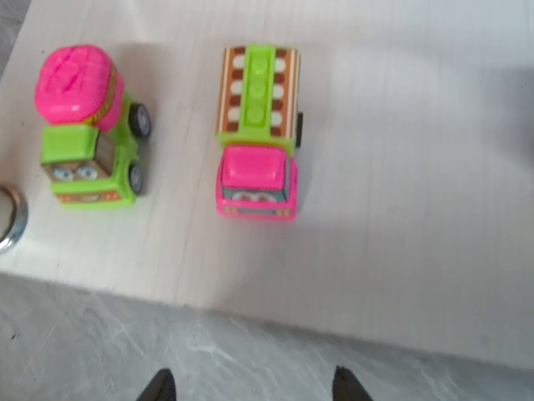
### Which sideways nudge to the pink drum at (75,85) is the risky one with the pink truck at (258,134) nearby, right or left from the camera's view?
Right

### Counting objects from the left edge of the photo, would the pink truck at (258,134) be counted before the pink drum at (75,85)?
No

